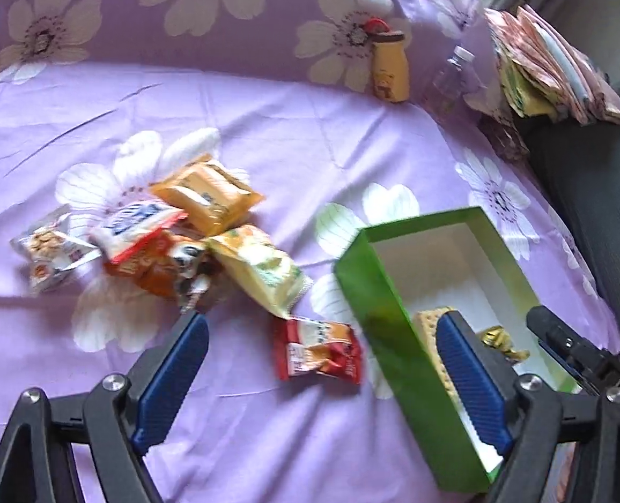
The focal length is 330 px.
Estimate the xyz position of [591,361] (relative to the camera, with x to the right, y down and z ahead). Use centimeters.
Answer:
(14.2, 6.1, 11.5)

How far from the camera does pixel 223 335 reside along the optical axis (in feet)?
0.870

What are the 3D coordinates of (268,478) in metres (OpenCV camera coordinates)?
(-0.034, 0.177, 0.210)

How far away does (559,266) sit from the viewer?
52.2 cm

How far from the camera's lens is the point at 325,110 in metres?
0.471

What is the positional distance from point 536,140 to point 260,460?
95.5cm

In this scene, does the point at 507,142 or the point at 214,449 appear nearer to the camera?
the point at 214,449

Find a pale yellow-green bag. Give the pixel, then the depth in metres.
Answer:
(260, 271), 0.272 metres

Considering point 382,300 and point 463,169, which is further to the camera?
point 463,169

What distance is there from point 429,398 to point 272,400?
12.7 cm

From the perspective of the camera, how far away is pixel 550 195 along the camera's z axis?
67.6cm

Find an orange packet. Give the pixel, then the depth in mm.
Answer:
(207, 195), 297 mm

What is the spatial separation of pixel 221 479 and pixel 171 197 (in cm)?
25.1

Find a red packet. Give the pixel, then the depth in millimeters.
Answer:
(317, 349), 271 millimeters

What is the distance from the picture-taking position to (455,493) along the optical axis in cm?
23.7

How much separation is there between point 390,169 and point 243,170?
211 mm

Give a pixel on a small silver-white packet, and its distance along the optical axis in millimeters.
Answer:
(52, 252), 205 millimeters

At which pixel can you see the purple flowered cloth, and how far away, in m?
(271, 118), 0.420 m

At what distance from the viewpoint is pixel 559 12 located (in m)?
0.767

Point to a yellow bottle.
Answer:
(390, 65)

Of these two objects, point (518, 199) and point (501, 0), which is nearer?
point (518, 199)

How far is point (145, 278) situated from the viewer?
9.90 inches

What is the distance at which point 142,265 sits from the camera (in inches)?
9.41
